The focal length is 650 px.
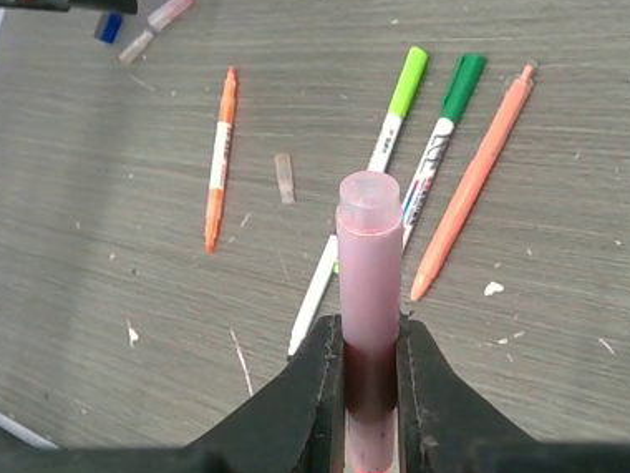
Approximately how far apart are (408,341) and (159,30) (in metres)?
0.485

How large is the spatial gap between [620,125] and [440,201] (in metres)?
0.104

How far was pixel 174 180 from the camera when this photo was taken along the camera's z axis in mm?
501

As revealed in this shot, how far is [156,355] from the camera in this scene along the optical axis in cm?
47.5

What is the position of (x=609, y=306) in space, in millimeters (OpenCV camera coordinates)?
(143, 34, 303)

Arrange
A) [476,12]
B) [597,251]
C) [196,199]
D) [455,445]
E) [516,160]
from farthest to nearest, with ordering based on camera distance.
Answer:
[196,199] → [476,12] → [516,160] → [597,251] → [455,445]

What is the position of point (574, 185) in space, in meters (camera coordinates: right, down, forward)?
(0.134, -0.027, 0.325)

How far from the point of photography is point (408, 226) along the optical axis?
14.57 inches

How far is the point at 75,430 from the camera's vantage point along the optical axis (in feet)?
1.672

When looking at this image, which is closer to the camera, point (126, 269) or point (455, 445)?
point (455, 445)

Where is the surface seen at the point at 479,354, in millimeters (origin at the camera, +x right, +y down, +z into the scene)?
(87, 62, 336)

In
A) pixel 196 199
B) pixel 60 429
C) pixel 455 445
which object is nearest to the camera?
pixel 455 445

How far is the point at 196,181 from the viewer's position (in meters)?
0.487

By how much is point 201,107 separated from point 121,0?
3.49 inches

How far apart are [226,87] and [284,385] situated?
403 mm

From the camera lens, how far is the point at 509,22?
36.5 cm

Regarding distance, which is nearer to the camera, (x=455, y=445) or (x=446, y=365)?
(x=455, y=445)

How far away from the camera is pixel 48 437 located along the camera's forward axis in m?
0.527

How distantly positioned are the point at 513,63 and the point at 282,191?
165mm

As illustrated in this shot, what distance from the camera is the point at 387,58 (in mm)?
410

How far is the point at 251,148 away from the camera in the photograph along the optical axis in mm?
461

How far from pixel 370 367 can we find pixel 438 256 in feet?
0.762
